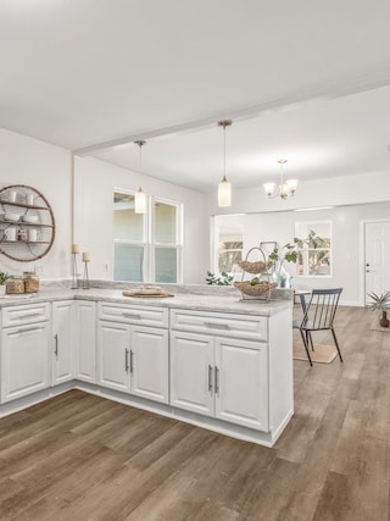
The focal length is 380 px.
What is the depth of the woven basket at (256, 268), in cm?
298.2
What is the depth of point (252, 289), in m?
2.934
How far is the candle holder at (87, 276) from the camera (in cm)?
450.4
